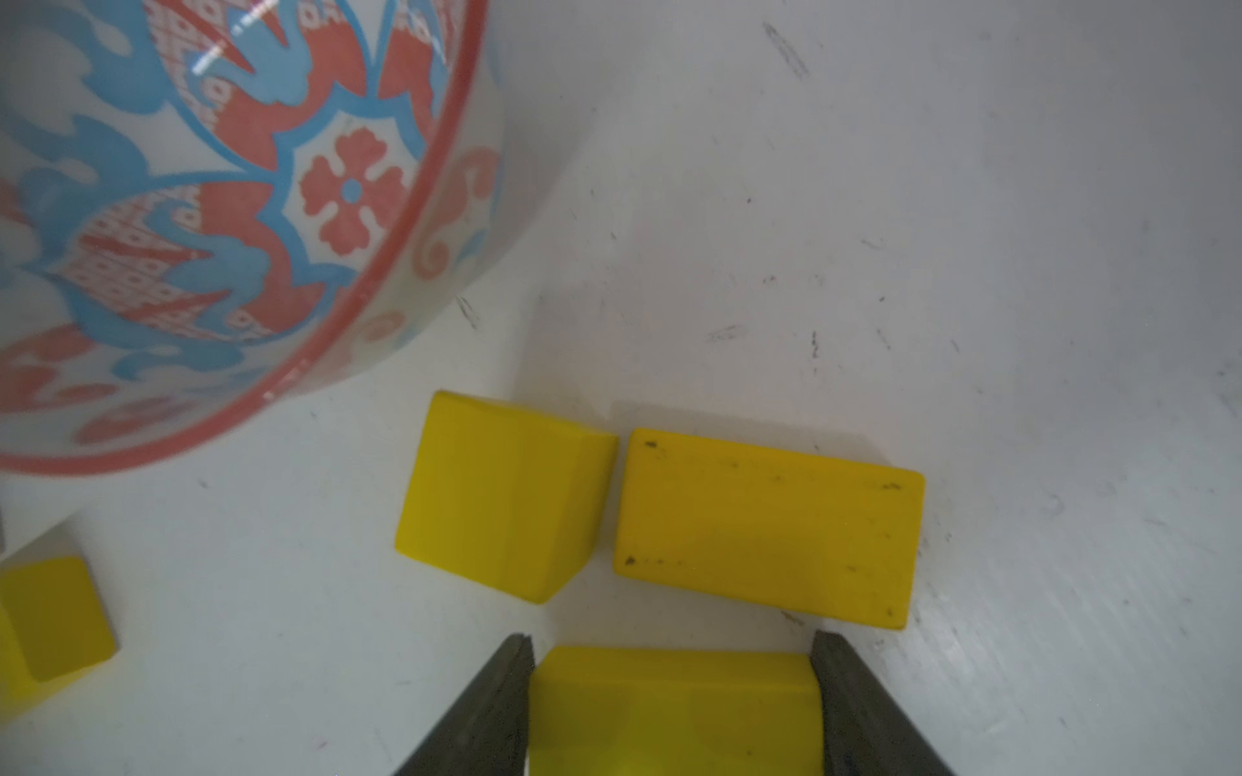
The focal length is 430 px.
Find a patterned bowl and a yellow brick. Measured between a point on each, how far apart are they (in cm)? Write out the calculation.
Patterned bowl: pixel (203, 200), depth ≈ 10.4 cm
Yellow brick: pixel (766, 524), depth ≈ 8.5 cm
Gap in the image plane ≈ 14.6 cm
Depth gap = 10.4 - 8.5 = 1.9 cm
Distance = √(gap in the image plane² + depth gap²) = √(14.6² + 1.9²) = 14.7 cm
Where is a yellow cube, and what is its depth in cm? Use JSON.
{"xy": [505, 496], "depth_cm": 7.6}
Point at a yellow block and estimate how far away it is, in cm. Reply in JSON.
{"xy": [672, 704], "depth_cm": 7.8}
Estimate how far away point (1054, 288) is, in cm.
9.3
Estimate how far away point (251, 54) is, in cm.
10.4
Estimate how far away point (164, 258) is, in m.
0.10
